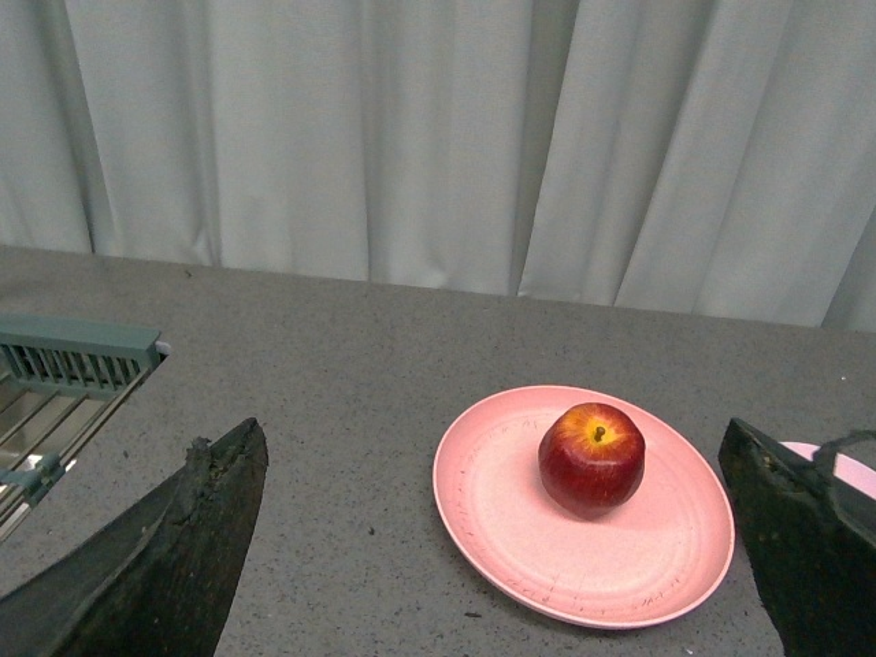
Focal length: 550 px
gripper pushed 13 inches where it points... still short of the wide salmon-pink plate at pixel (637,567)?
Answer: nope
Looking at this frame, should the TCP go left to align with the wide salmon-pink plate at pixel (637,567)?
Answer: nope
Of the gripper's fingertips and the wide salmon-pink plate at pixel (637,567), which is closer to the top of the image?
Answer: the gripper's fingertips
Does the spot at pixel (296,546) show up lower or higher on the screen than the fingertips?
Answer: lower
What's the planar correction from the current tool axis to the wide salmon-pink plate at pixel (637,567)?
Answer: right: 5.3 inches and down: 10.7 inches
